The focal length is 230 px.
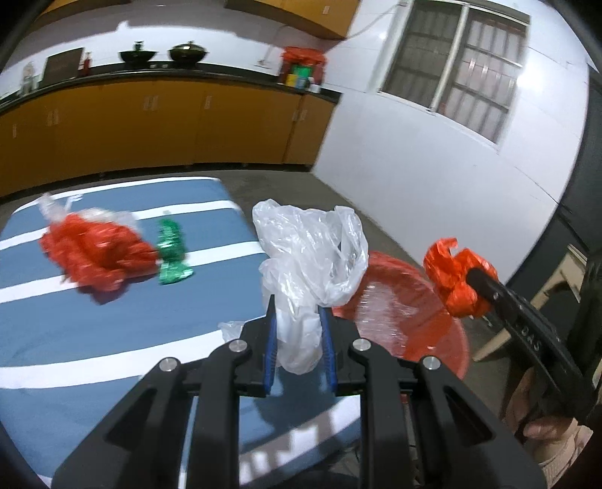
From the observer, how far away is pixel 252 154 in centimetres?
177.6

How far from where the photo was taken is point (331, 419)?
185mm

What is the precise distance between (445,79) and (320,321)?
6.182 feet

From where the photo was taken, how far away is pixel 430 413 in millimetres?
45

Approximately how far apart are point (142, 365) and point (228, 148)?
174.4cm

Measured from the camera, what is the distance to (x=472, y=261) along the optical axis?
0.550 ft

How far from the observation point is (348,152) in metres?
1.840

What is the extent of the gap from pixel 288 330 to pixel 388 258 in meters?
0.384

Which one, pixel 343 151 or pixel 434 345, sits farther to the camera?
pixel 343 151

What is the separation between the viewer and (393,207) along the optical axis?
1599 mm

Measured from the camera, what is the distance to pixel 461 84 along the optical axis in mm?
1089

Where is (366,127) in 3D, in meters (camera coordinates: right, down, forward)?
(0.532, -0.968, 1.649)

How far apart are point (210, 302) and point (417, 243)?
5.058ft

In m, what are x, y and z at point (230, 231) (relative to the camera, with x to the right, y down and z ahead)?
(-0.119, -0.027, 0.377)

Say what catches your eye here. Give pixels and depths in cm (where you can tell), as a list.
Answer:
- green foil wrapper (171, 256): 27.1 cm
- crumpled red plastic bag (94, 260)

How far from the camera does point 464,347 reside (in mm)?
296

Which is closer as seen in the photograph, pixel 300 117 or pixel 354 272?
pixel 354 272
